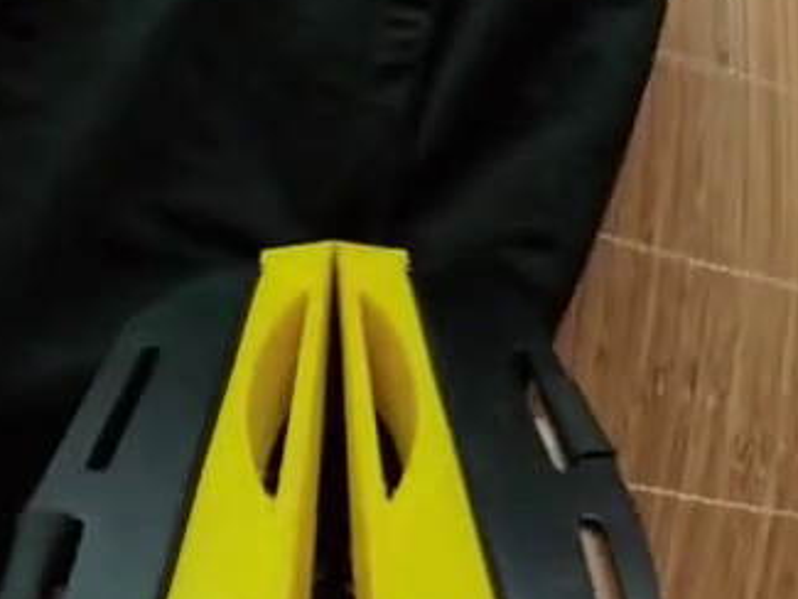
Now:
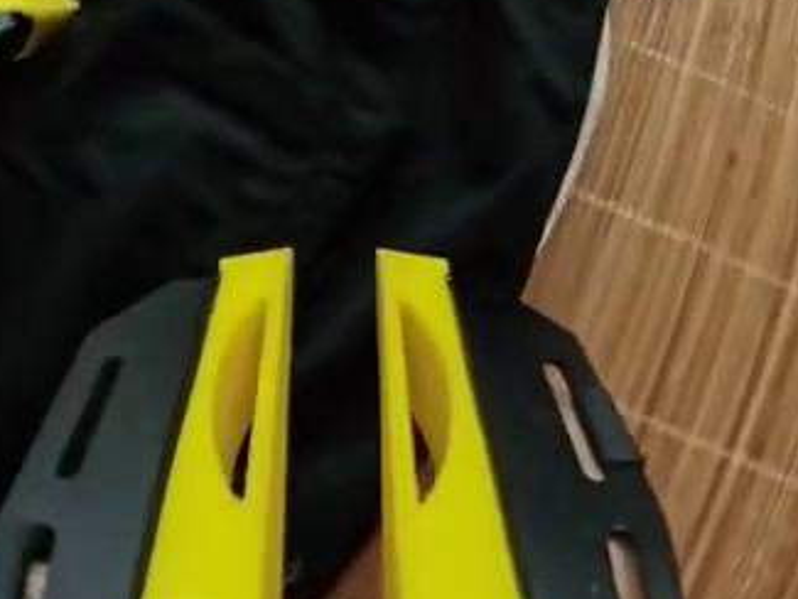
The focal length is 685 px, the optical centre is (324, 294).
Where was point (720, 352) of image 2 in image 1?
out of view
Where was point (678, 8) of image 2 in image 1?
out of view
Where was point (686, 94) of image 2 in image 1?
out of view
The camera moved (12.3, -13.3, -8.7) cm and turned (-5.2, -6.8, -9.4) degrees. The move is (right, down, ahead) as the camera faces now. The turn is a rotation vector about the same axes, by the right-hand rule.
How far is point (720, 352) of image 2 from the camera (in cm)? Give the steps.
Match in image 1: out of view, so can't triangulate
Depth ≈ 31.8 cm
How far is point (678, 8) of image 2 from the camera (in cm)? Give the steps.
Match in image 1: out of view, so can't triangulate
Depth ≈ 34.5 cm
